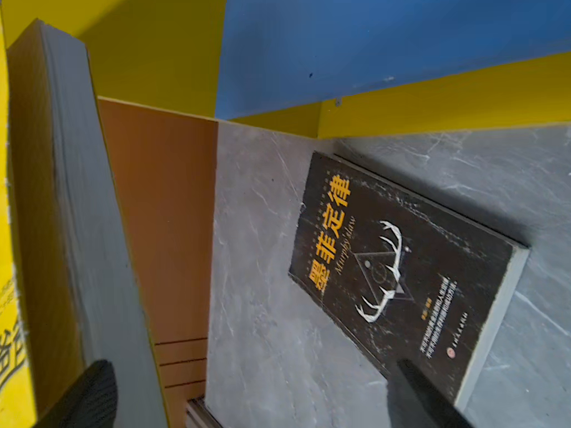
Would rotating the camera to the left push the black book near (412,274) further from the centre of view?
[1] yes [2] no
-> 1
To slide the black book to the nearest side edge of the photo, which way should it move, left or right?
[1] right [2] left
-> 1
